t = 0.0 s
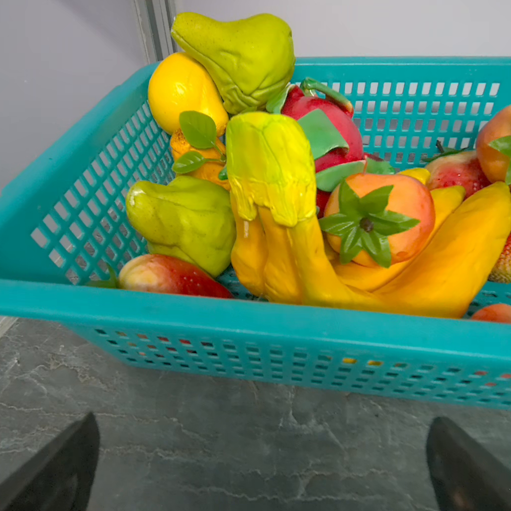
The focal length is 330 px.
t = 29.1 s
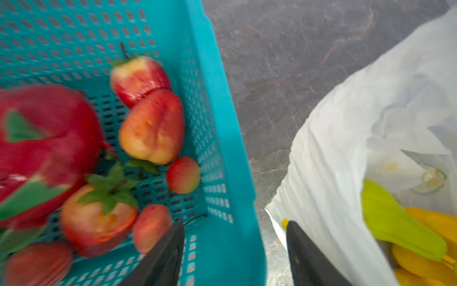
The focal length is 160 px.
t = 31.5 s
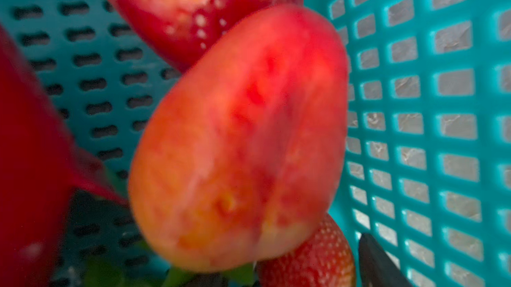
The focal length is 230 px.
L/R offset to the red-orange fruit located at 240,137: left 1.0 cm
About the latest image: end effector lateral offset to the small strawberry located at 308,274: right 0.7 cm
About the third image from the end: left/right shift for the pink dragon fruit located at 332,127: right 5.1 cm
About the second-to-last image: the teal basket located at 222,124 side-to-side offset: left 0.5 cm
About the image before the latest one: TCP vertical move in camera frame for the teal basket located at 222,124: up
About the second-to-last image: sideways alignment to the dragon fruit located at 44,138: left 13.7 cm
